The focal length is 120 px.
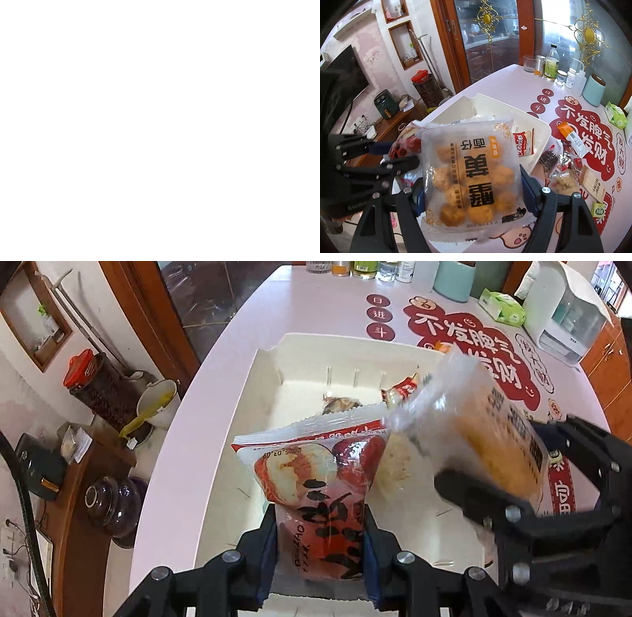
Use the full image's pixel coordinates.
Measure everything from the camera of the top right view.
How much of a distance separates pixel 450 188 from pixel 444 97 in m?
1.512

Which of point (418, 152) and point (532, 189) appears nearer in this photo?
point (532, 189)

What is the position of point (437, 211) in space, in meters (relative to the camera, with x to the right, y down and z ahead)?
(-0.030, 0.059, 0.073)

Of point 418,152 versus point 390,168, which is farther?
point 418,152

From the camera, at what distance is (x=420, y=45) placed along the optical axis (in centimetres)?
89.0

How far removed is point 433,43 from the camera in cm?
98.0

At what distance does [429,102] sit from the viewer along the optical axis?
1311 mm

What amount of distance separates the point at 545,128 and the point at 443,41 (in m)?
1.170

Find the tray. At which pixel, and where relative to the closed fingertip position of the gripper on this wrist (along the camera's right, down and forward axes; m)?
(540, 124), offset (0.141, -0.057, 0.108)

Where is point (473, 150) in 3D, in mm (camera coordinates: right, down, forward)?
(-3, 13, 94)

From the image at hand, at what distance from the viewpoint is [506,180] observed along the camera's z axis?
8.5 centimetres

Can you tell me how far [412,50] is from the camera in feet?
3.430

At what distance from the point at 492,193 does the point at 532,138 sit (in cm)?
21.9

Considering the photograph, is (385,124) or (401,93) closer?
(385,124)

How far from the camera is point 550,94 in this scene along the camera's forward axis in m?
0.417

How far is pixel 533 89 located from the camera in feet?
1.470

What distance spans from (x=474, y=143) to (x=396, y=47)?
5.307 ft

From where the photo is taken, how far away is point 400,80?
1160mm
